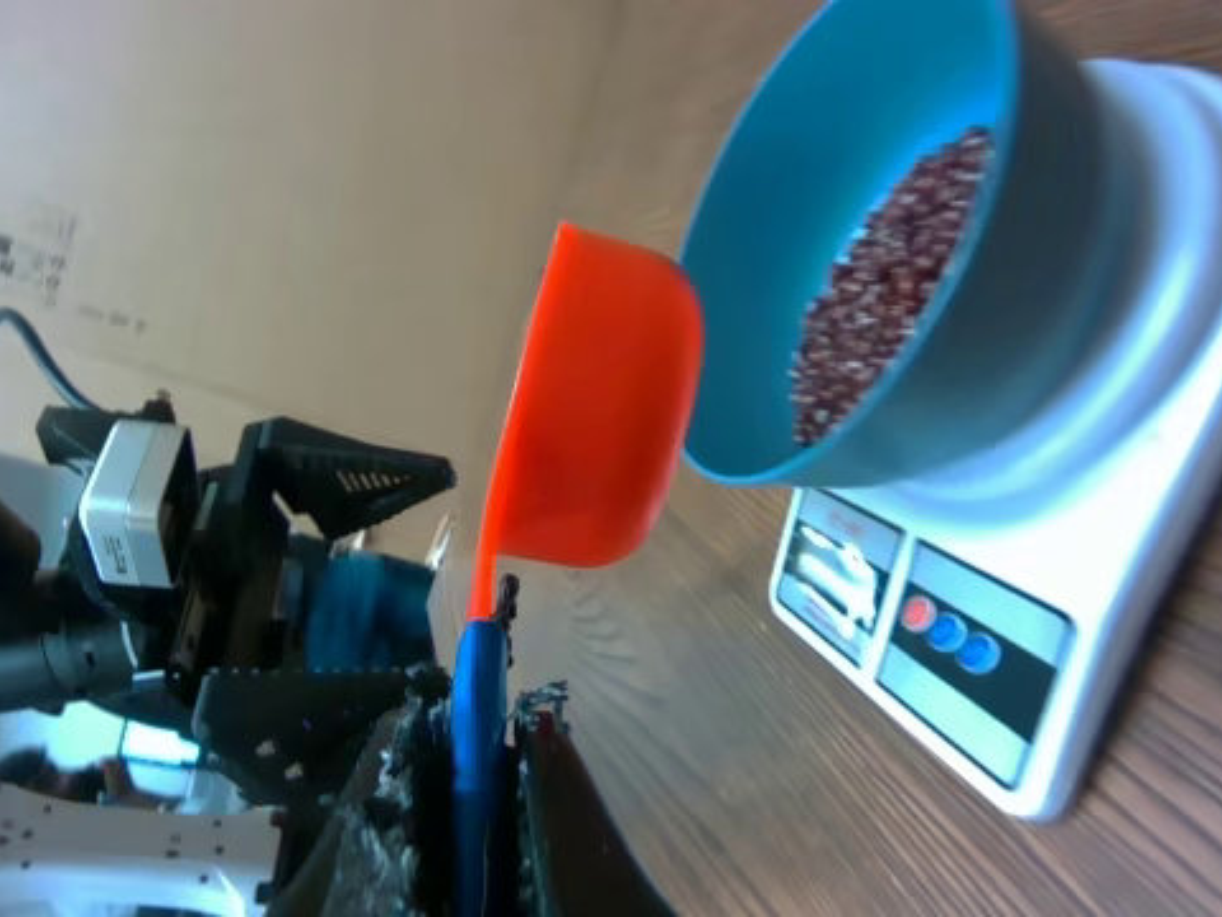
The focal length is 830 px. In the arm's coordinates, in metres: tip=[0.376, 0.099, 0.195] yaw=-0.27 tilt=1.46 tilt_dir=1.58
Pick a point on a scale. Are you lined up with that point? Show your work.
Scale: pixel (973, 576)
Spot straight below the gripper: right of the image
Gap right in the image ≈ -0.046 m
Gap up in the image ≈ 0.124 m
Image right, in the arm's axes = (cos(yaw), sin(yaw)) = (cos(-0.27), sin(-0.27)) = (0.964, -0.267)
Image up, in the arm's axes = (-sin(yaw), cos(yaw)) = (0.267, 0.964)
Move = gap right × image right + gap up × image up = -0.046 × (0.964, -0.267) + 0.124 × (0.267, 0.964) = (-0.011, 0.132) m
Target = tip + move = (0.376, 0.099) + (-0.011, 0.132) = (0.365, 0.231) m
Length of the move = √((-0.011)² + 0.132²) = 0.132 m
Lined up (within 0.02 m)? 0.132 ≥ 0.02, so no
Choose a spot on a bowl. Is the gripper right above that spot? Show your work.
Bowl: pixel (899, 72)
Spot straight below the gripper: right of the image
Gap right in the image ≈ 0.053 m (measured parallel to the ground, though from here the point appears left of the landing spot)
Gap up in the image ≈ 0.253 m
Image right, in the arm's axes = (cos(yaw), sin(yaw)) = (cos(-0.27), sin(-0.27)) = (0.964, -0.267)
Image up, in the arm's axes = (-sin(yaw), cos(yaw)) = (0.267, 0.964)
Move = gap right × image right + gap up × image up = 0.053 × (0.964, -0.267) + 0.253 × (0.267, 0.964) = (0.119, 0.230) m
Target = tip + move = (0.376, 0.099) + (0.119, 0.230) = (0.495, 0.329) m
Length of the move = √(0.119² + 0.230²) = 0.259 m
Lined up (within 0.02 m)? 0.259 ≥ 0.02, so no
